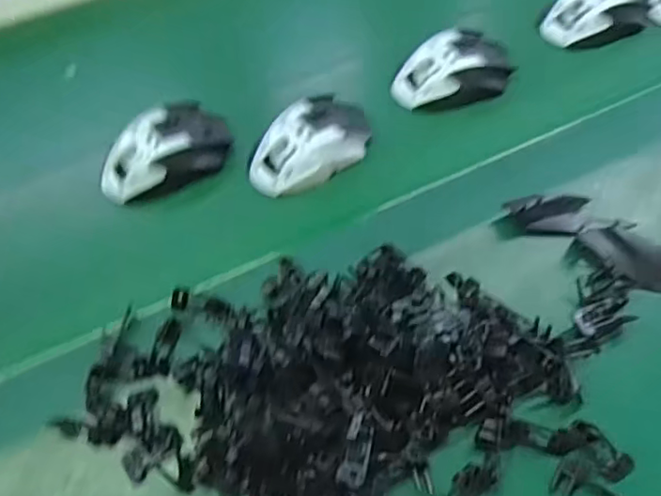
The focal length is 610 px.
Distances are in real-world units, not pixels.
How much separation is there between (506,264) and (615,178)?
4.94 inches

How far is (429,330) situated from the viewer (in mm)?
418

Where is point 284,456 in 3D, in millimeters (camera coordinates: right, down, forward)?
(-29, 128, 374)

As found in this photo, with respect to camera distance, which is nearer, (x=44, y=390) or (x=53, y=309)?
(x=44, y=390)

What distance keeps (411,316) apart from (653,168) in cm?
25.9

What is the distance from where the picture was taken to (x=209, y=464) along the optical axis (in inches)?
15.21

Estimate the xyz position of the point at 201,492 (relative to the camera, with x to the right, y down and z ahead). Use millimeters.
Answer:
(-83, 157, 387)

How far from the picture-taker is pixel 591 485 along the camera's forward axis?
0.394 m

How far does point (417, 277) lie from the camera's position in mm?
452

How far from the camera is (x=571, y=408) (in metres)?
0.421

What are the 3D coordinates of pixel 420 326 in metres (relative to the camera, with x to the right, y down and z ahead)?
(0.062, 0.054, 0.421)

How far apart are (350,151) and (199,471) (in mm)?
282

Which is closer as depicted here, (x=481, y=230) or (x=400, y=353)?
(x=400, y=353)

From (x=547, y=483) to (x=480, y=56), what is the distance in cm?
36.2

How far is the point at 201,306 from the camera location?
0.440 m

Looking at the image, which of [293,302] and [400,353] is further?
[293,302]

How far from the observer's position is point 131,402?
0.399 meters

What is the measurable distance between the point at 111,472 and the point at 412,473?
0.633ft

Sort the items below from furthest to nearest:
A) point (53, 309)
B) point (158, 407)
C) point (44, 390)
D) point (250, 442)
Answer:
1. point (53, 309)
2. point (44, 390)
3. point (158, 407)
4. point (250, 442)

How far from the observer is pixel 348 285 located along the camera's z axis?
44.8 centimetres

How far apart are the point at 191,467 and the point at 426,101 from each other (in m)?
0.367

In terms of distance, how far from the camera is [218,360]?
0.421 meters

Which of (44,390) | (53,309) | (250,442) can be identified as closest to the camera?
(250,442)
